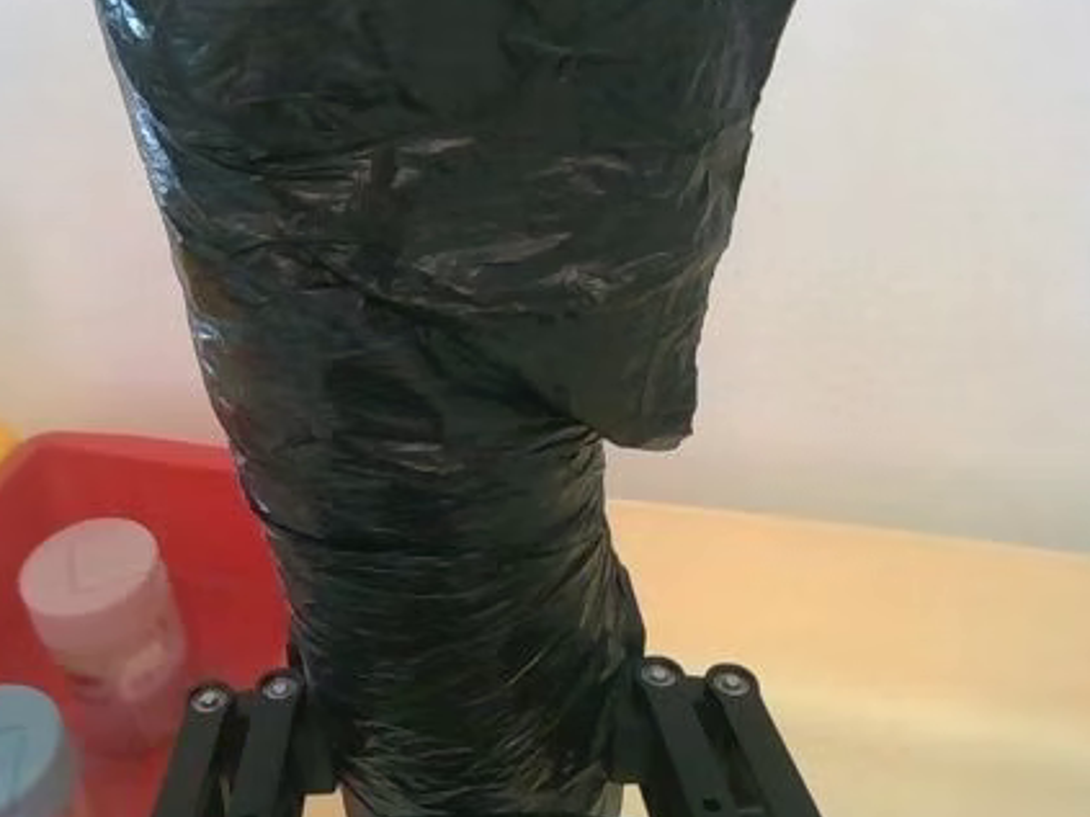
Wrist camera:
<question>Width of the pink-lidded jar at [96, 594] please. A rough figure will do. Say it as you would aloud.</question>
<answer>forty-four millimetres</answer>
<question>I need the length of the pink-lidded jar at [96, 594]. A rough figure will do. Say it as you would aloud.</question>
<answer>eighty-eight millimetres</answer>
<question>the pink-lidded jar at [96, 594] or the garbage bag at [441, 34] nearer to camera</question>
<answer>the garbage bag</answer>
